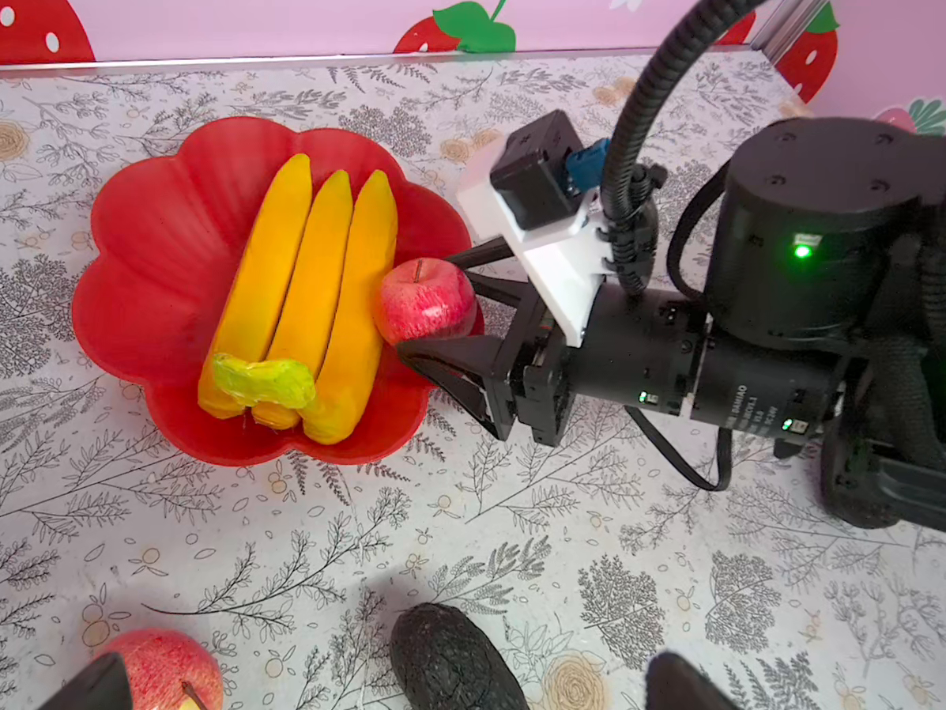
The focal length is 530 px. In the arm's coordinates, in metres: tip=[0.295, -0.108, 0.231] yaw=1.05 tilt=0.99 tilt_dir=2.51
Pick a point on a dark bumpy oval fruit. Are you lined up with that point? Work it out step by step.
Dark bumpy oval fruit: pixel (461, 693)
Going straight down, the gripper lands at: (317, 693)
Gap right in the image ~ 0.066 m
Gap up in the image ~ -0.001 m
Image right, in the arm's axes = (cos(yaw), sin(yaw)) = (cos(1.05), sin(1.05)) = (0.498, 0.867)
Image up, in the arm's axes = (-sin(yaw), cos(yaw)) = (-0.867, 0.498)
Move = gap right * image right + gap up * image up = 0.066 * (0.498, 0.867) + (-0.001) * (-0.867, 0.498) = (0.034, 0.057) m
New position = tip + move = (0.295, -0.108) + (0.034, 0.057) = (0.329, -0.051) m
Distance to move = sqrt(0.034**2 + 0.057**2) = 0.066 m
Lined up (within 0.02 m)? 0.066 >= 0.02, so no
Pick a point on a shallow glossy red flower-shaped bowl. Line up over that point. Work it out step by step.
Shallow glossy red flower-shaped bowl: pixel (165, 250)
Going straight down, the gripper lands at: (317, 693)
Gap right in the image ~ -0.121 m
Gap up in the image ~ 0.244 m
Image right, in the arm's axes = (cos(yaw), sin(yaw)) = (cos(1.05), sin(1.05)) = (0.498, 0.867)
Image up, in the arm's axes = (-sin(yaw), cos(yaw)) = (-0.867, 0.498)
Move = gap right * image right + gap up * image up = -0.121 * (0.498, 0.867) + 0.244 * (-0.867, 0.498) = (-0.272, 0.017) m
New position = tip + move = (0.295, -0.108) + (-0.272, 0.017) = (0.023, -0.091) m
Distance to move = sqrt((-0.272)**2 + 0.017**2) = 0.273 m
Lined up before moving (within 0.02 m)? 0.273 >= 0.02, so no
